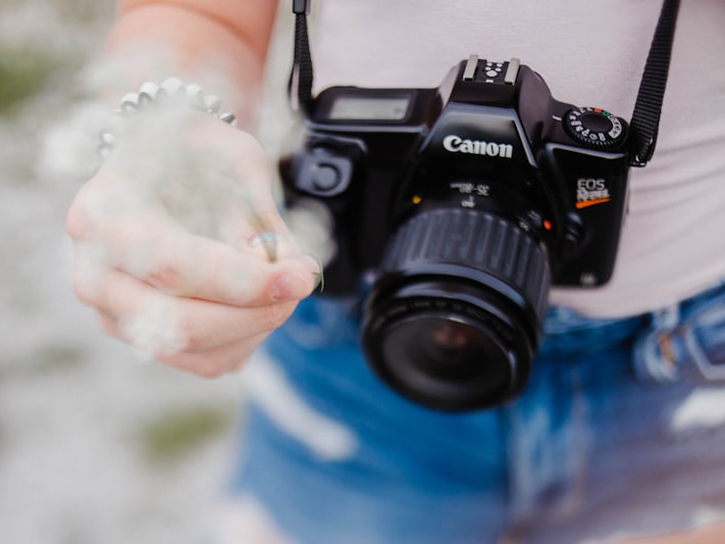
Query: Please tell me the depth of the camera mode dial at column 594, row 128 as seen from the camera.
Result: Roughly 0.42 m.
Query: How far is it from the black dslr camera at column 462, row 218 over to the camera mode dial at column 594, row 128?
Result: It's about 0.06 m.
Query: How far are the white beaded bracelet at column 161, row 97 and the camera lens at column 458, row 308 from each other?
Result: Just about 0.14 m.
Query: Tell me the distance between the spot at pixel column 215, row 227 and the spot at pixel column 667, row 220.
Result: Around 0.18 m.
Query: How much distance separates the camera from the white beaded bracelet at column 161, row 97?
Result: I'd estimate 0.41 m.
